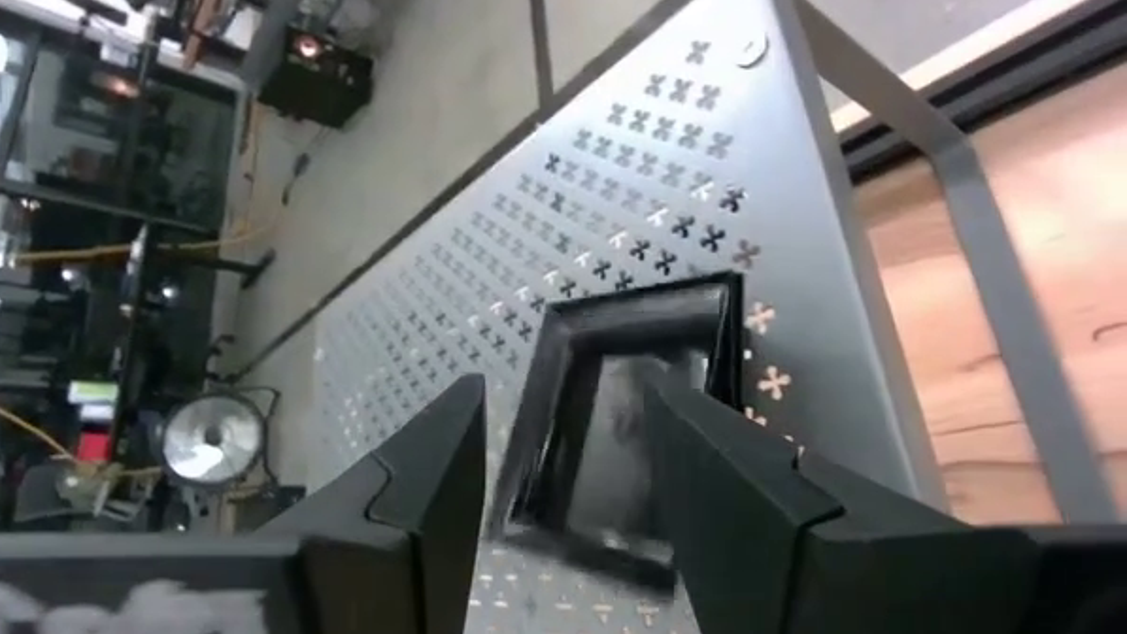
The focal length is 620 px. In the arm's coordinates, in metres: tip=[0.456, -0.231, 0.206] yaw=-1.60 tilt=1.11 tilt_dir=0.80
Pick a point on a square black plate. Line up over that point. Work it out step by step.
Square black plate: at (574, 506)
Spot straight below the gripper: (1021, 445)
Error right in the image: about -0.046 m
Error up in the image: about -0.019 m
Image right, in the arm's axes = (cos(yaw), sin(yaw)) = (cos(-1.60), sin(-1.60)) = (-0.029, -1.000)
Image up, in the arm's axes = (-sin(yaw), cos(yaw)) = (1.000, -0.029)
Move = error right * image right + error up * image up = -0.046 * (-0.029, -1.000) + (-0.019) * (1.000, -0.029) = (-0.018, 0.047) m
Goal = tip + move = (0.456, -0.231) + (-0.018, 0.047) = (0.438, -0.184) m
Length of the move = sqrt((-0.018)^2 + 0.047^2) = 0.050 m
Already lined up (within 0.02 m)? 0.050 >= 0.02, so no
